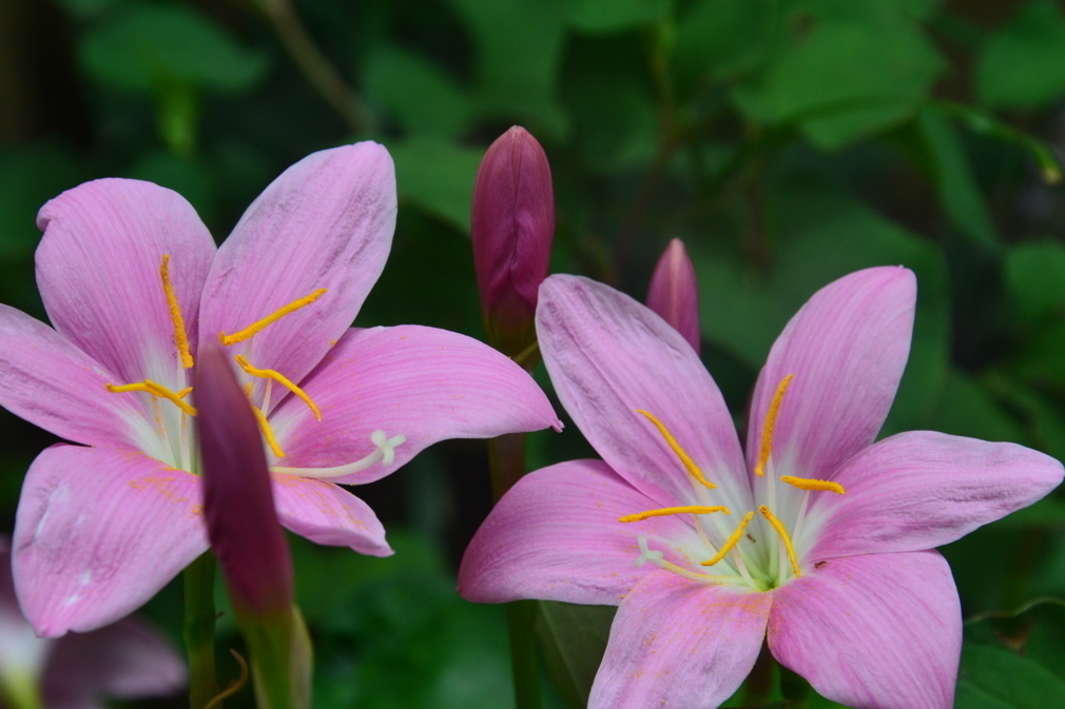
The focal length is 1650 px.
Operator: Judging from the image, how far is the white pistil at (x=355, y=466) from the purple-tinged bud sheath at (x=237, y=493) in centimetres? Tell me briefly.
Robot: About 2.0 cm apart.
